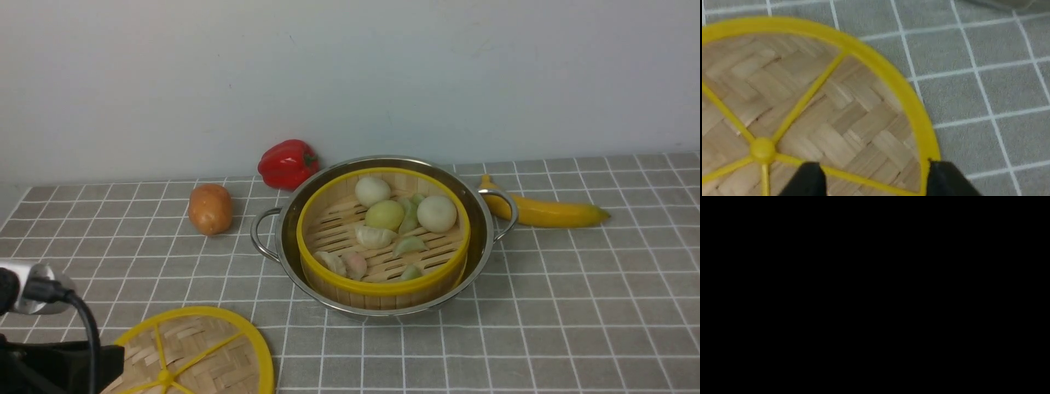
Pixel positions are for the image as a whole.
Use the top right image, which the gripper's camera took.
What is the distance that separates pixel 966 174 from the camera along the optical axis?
334 millimetres

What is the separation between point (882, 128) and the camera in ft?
1.03

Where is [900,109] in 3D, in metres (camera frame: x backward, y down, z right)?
(-0.327, 0.008, 0.016)

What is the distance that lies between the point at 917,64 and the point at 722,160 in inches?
5.97

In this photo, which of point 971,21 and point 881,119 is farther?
point 971,21

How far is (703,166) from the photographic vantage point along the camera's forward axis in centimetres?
28.4

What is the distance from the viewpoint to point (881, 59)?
0.34m

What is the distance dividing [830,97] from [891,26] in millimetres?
90

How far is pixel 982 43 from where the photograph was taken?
376 millimetres

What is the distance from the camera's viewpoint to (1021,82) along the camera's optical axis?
0.37 meters

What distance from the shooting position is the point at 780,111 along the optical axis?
0.30 metres

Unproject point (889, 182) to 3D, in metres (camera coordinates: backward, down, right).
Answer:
(-0.301, 0.050, 0.008)

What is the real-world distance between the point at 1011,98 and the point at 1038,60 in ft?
0.13

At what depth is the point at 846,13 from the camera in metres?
0.37

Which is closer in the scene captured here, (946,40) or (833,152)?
(833,152)

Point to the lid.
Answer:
(730,134)

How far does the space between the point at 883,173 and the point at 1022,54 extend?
0.15 meters
